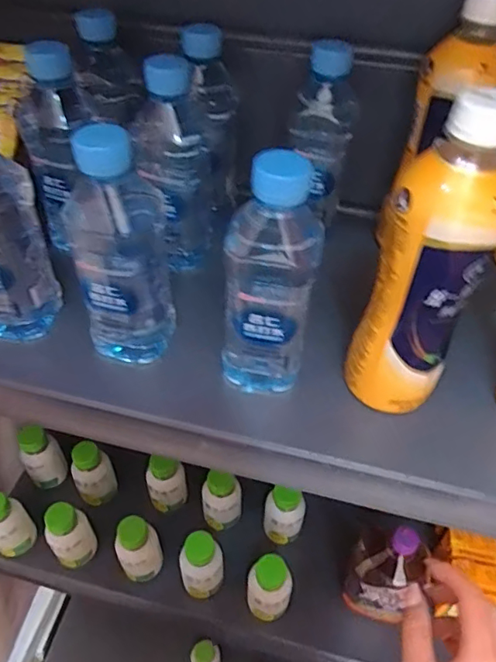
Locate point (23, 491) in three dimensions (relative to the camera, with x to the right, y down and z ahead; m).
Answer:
(-0.372, 0.267, 0.864)

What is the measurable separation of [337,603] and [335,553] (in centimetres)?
7.0

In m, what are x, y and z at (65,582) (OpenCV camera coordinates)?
(-0.274, 0.378, 0.783)

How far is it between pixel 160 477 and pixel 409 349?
0.544 m

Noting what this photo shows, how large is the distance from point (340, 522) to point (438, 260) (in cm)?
66.3

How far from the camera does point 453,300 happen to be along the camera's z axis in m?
0.303

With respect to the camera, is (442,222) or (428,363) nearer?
(442,222)

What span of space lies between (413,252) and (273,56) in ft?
0.885

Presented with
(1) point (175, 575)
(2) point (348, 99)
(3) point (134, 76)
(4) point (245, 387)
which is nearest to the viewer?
(4) point (245, 387)

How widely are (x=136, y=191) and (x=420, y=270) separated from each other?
19.2 cm

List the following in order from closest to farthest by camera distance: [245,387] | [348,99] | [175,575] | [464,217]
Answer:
1. [464,217]
2. [245,387]
3. [348,99]
4. [175,575]

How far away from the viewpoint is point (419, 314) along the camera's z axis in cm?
31.1

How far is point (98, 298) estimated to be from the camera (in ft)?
1.179

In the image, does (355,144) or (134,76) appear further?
(355,144)

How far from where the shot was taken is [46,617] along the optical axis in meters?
1.111

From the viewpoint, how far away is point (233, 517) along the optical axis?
79.5 cm

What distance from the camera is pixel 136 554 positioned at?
2.327 ft

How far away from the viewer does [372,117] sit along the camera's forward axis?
21.32 inches

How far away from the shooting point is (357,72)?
1.522 ft

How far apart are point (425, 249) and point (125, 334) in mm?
232

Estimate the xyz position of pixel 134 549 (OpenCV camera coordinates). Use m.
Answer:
(-0.154, 0.297, 0.706)

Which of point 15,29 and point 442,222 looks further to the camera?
point 15,29

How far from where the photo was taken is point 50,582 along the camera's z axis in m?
0.781
